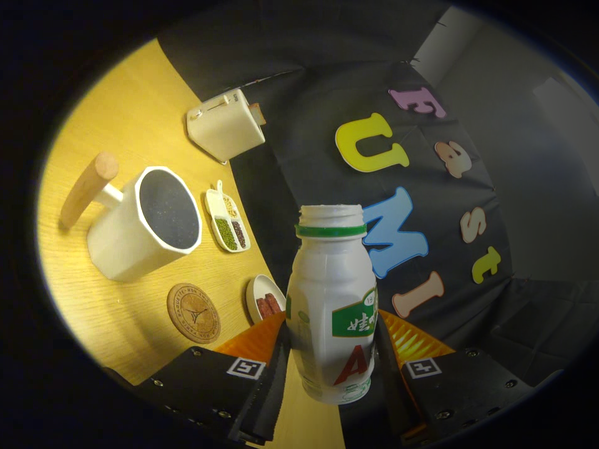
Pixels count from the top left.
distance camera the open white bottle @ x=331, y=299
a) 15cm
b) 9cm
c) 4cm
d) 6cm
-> b
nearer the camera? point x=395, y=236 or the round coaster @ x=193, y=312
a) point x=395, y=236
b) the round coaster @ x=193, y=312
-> b
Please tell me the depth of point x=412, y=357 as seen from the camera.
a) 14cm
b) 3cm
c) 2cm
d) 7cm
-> d
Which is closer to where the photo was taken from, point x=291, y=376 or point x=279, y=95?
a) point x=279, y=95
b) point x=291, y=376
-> b
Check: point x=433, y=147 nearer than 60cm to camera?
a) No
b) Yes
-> a
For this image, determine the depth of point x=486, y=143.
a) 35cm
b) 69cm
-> b
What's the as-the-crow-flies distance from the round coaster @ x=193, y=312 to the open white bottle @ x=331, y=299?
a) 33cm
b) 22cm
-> b
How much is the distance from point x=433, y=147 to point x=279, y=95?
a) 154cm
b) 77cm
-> b
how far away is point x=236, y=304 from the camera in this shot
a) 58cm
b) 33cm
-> b
